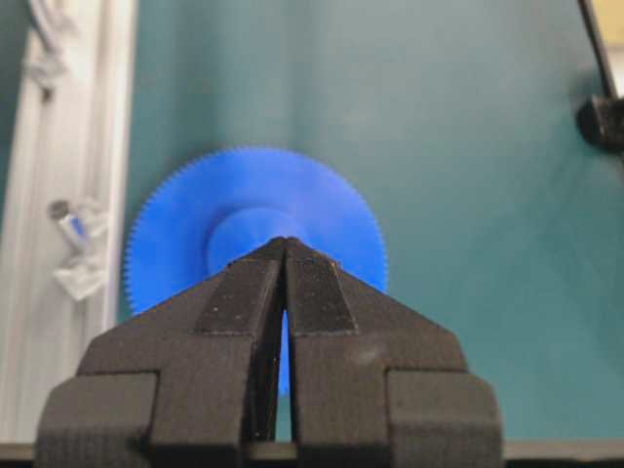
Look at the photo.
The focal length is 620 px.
(1) Pixel 345,226 is further than pixel 21,350 by how much? Roughly is fine.
Solution: 6 centimetres
(2) What's the distance from my viewpoint to pixel 303,307? Roughly is fine.
Solution: 11 centimetres
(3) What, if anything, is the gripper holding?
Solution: Nothing visible; its fingers look closed.
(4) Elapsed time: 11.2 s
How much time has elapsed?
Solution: The elapsed time is 11.2 seconds.
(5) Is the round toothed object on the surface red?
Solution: No, the round toothed object is blue.
(6) Calculate the distance from pixel 394,41 to the gear at 175,244. Roughly is fine.
Solution: 22 centimetres
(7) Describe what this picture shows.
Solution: A dark gripper points toward a blue gear-like disc on a teal surface, with a pale metal strip along the left side.
(8) The gear at 175,244 closer than 15 centimetres to the lens? Yes or no?
Solution: no
